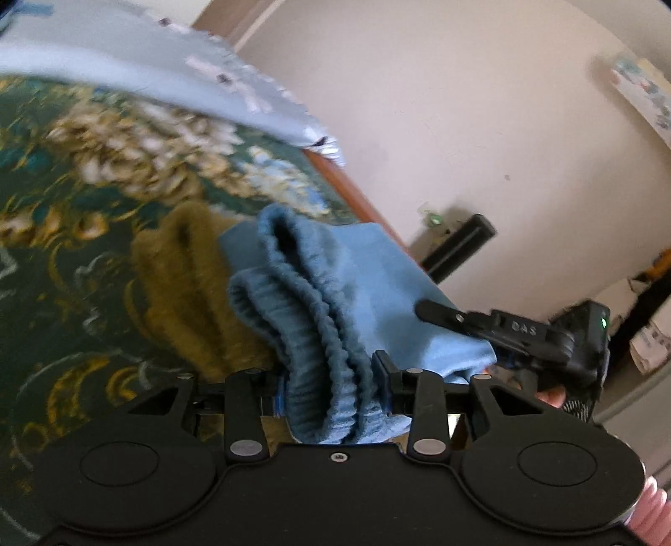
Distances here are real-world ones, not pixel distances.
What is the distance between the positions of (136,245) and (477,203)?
1619 mm

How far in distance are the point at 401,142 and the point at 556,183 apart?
903 millimetres

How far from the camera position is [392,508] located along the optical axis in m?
0.04

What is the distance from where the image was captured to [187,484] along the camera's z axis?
4.5cm

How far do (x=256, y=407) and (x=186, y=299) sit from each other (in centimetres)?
12.8

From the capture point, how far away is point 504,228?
4.764 ft

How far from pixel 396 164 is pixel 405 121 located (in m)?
0.27

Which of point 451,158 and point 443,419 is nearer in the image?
point 443,419

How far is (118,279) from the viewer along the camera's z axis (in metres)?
0.18

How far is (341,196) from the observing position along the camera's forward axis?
2.276ft

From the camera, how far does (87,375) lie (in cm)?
12.9

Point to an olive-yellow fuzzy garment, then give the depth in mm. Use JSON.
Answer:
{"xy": [184, 286], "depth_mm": 181}

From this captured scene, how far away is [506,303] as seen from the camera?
149.5cm

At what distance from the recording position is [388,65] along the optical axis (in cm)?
164.9

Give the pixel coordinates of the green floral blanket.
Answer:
(63,261)

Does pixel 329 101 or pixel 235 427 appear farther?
pixel 329 101

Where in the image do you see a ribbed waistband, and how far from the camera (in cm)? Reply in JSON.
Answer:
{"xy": [310, 318], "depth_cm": 12.7}

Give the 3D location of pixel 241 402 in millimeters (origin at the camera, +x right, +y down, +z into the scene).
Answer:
(-28, 34, 80)

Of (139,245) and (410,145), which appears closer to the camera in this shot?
(139,245)

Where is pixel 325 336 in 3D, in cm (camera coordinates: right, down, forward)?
(-0.6, 2.2, 12.0)
